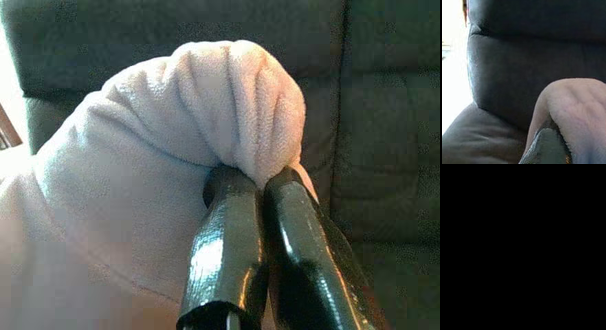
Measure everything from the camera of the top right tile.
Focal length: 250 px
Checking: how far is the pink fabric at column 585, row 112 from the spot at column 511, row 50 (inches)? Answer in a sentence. The 3D distance between the pink fabric at column 585, row 112 and the spot at column 511, row 50 comes to 19.4 in.
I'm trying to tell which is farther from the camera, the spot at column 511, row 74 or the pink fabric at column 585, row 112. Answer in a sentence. Looking at the spot at column 511, row 74 and the pink fabric at column 585, row 112, the one further back is the spot at column 511, row 74.
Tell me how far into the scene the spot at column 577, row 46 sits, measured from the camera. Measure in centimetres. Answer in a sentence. The spot at column 577, row 46 appears at a camera distance of 54.4 cm.
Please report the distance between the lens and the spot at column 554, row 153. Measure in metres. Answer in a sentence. The distance between the lens and the spot at column 554, row 153 is 0.062 m.
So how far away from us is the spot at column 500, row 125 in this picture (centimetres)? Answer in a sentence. The camera sees the spot at column 500, row 125 at a depth of 56.4 cm.
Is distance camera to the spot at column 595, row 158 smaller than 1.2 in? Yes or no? no
